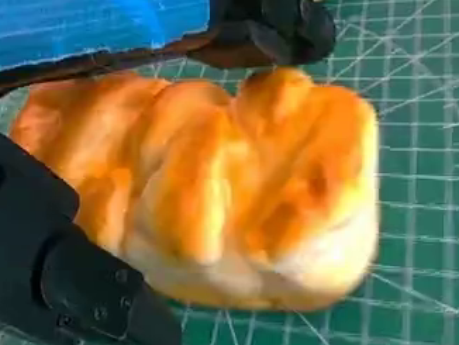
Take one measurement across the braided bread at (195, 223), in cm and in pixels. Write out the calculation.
Actual size ≈ 5.9 cm
Edges: (195, 79), (195, 304)
Size in pixels = 304 - 79 = 225 px
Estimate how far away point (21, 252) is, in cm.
8.7
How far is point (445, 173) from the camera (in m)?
0.156
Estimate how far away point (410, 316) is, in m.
0.136
